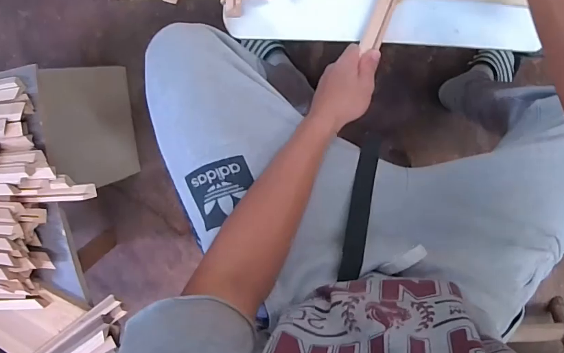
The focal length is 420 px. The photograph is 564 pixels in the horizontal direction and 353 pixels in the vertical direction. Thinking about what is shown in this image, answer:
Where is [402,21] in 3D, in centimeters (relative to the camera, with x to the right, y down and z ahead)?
(16.7, -21.5, 54.4)

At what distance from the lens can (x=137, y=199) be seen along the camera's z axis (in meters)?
1.155

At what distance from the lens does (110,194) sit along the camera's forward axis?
1149 mm

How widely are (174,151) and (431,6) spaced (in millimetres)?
409

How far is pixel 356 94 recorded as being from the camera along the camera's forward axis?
50.9cm

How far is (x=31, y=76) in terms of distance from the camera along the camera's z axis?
0.581 m

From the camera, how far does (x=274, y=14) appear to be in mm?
564

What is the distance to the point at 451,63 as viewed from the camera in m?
0.964

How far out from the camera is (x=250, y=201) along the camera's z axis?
0.445m

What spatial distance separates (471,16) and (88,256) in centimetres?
119.5

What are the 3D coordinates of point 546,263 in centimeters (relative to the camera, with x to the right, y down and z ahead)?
(33.9, 12.9, 46.8)

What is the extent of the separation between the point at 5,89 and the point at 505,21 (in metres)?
0.806

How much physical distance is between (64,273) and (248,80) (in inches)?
18.55

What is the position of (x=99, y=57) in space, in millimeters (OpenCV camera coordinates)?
(-500, -296, 1029)

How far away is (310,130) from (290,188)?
3.05 inches

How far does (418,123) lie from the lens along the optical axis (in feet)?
3.209

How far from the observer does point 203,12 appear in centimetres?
103.1
